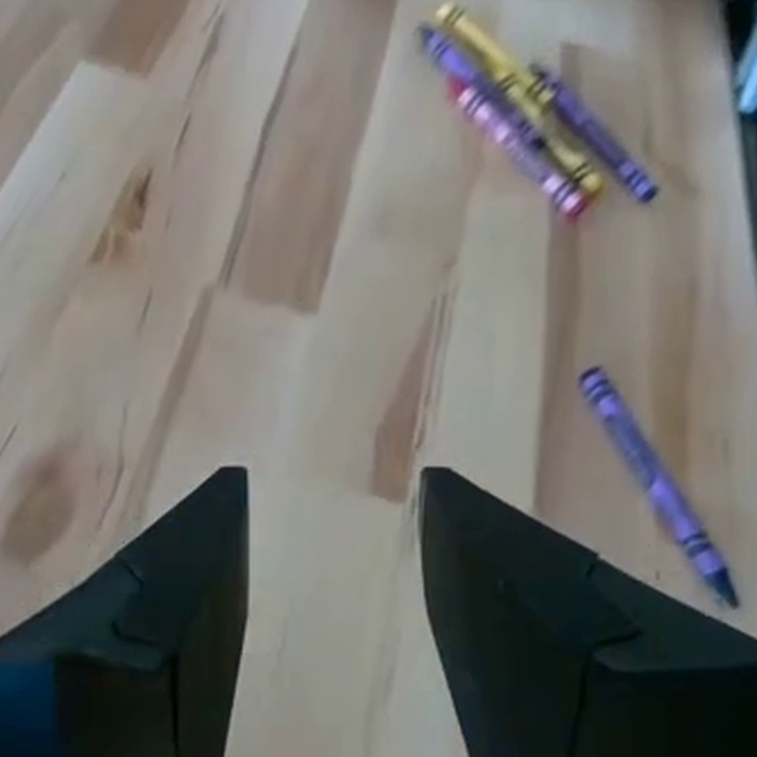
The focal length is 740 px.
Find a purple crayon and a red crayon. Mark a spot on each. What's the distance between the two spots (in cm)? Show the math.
Purple crayon: at (669, 504), depth ≈ 25.3 cm
Red crayon: at (488, 114), depth ≈ 34.1 cm
Difference across the image ≈ 17.1 cm
Depth difference = 34.1 − 25.3 = 8.8 cm
Straight-line distance = √(difference across the image² + depth difference²) = √(17.1² + 8.8²) = 19.2 cm
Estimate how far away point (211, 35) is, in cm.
34.9
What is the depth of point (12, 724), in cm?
3.4
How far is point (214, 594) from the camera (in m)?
0.071
